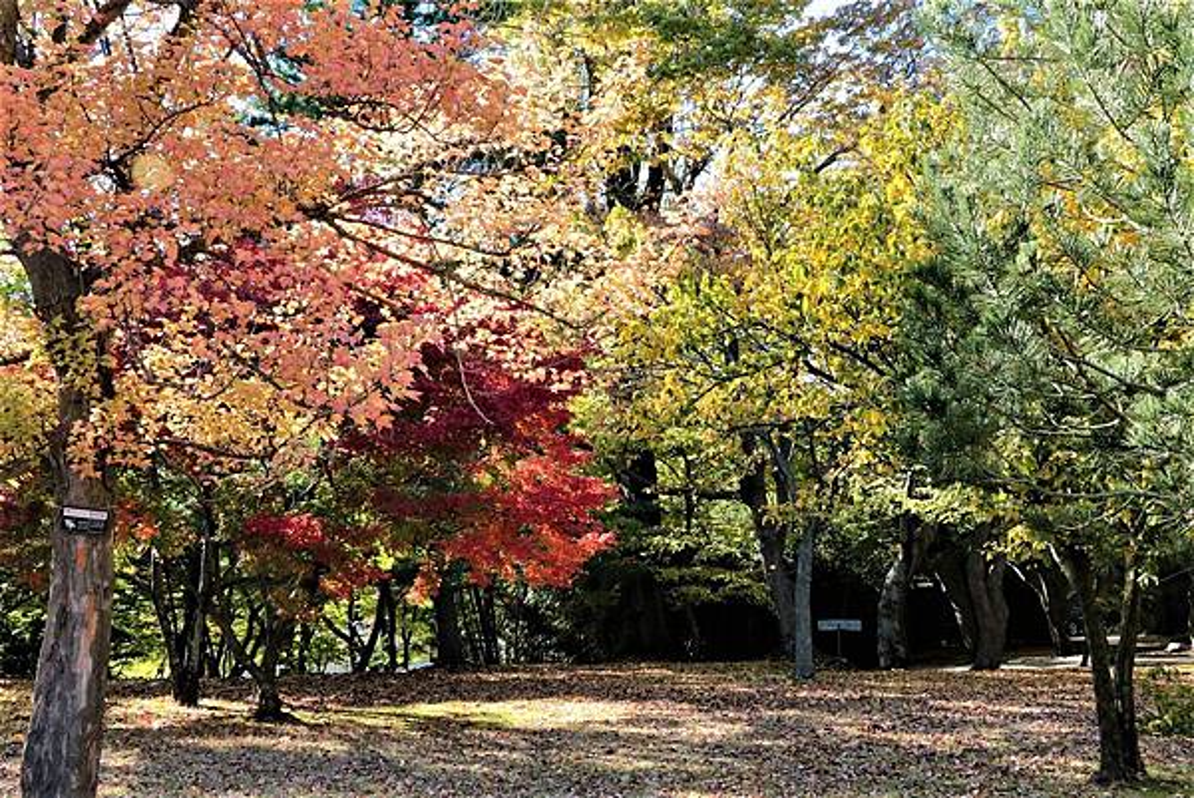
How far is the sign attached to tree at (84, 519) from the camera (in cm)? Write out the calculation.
Edge pixels: (61, 518), (108, 522)
Physical size: about 28.1 cm
Size in the image = sqrt((108 - 61)^2 + (522 - 518)^2) = 47 px
Focal length: about 1150 px
Depth = focal length * physical size / size in the image = 1150 * 28.1 / 47 = 687.6 cm
